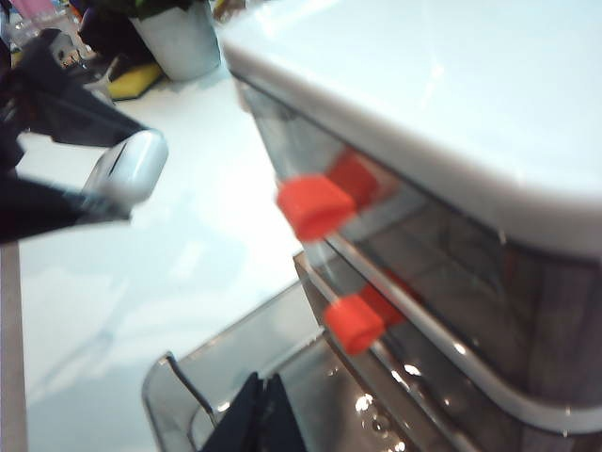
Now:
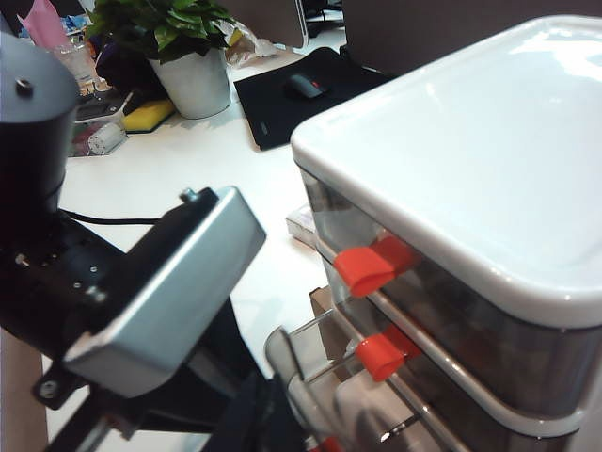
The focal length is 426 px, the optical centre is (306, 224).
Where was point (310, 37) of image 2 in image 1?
out of view
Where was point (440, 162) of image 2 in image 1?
[416, 37]
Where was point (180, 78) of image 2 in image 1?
[163, 37]
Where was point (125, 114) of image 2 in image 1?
[110, 80]
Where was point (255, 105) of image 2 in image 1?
hidden
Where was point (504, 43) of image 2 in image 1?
out of view
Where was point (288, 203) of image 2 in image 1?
hidden
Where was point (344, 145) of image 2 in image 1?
[287, 35]
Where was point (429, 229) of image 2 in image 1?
[390, 122]
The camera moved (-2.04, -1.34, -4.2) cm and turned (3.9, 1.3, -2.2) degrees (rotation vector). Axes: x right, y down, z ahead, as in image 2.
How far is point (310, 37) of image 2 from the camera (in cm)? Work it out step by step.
Same point in image 1: out of view, so can't triangulate
Estimated depth ~ 126.7 cm
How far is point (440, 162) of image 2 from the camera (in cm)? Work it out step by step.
Same point in image 1: (416, 37)
Lens distortion: small
Corrected for the turn = (416, 37) rotated by (-3.9, -1.3, 2.2) degrees = (409, 76)
Shift in y = 76 - 162 = -86 px
Pixels from centre = 76 - 224 = -148 px
Depth = (focal length * move down - pixels from centre * move ahead) / shift = (426 * (-1.34) - (-148) * (-4.2)) / (-86) = (-570.84 - 621.6) / (-86) = -1192.44 / (-86) = 13.9 cm
